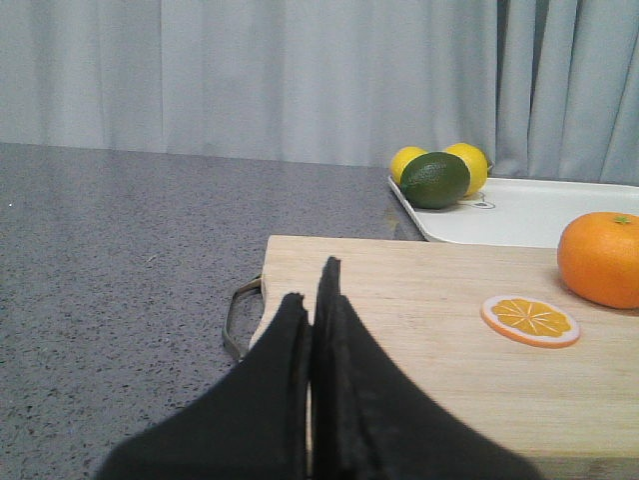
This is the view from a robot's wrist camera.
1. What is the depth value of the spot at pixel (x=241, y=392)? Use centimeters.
7.4 cm
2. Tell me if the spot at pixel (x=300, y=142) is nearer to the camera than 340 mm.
Nope
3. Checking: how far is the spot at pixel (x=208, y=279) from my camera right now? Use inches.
14.6 in
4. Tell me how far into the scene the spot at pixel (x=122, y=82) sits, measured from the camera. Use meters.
0.718 m
